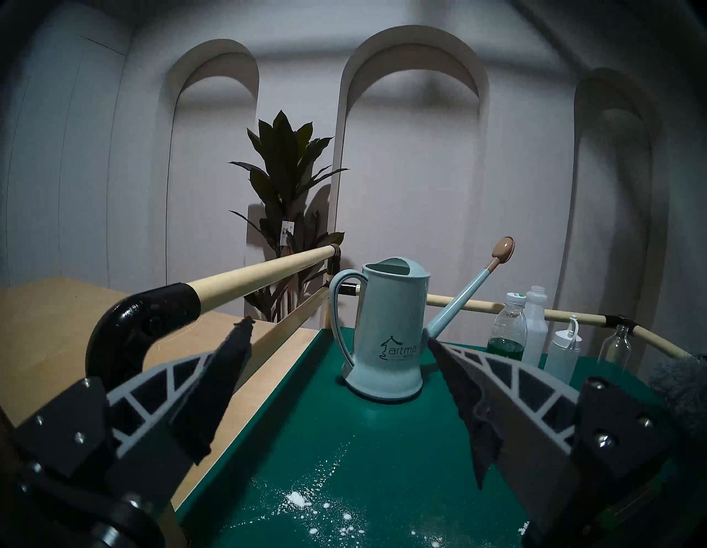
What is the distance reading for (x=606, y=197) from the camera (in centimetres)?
138.6

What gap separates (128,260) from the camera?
70.84 inches

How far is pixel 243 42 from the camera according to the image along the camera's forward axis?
141.8cm

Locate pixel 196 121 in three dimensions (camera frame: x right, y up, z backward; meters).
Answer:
(-1.079, 1.068, -1.737)

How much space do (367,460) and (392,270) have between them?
0.913 feet

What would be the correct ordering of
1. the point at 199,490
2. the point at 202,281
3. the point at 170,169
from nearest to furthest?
the point at 202,281, the point at 199,490, the point at 170,169

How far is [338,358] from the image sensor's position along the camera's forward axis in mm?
547

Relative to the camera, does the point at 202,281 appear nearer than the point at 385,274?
Yes

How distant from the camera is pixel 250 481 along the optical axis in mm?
253

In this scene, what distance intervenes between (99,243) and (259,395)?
220.4cm

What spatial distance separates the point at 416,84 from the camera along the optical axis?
1.493 meters

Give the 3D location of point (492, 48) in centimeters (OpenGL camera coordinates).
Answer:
(78.9, 122.0, -121.7)

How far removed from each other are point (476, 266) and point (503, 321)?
107.2 cm

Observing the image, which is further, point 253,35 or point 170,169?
point 170,169

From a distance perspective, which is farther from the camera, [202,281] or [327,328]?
[327,328]

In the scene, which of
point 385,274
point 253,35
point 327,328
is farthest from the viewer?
point 253,35

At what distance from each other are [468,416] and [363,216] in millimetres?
1621

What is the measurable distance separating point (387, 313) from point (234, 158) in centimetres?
174.6

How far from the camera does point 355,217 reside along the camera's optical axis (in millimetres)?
1665

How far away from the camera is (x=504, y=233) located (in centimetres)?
135.7

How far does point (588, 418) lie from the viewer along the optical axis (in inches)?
1.81

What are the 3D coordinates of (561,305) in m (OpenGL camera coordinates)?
(1.335, -0.208, -1.525)

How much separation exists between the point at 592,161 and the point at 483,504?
6.604 ft
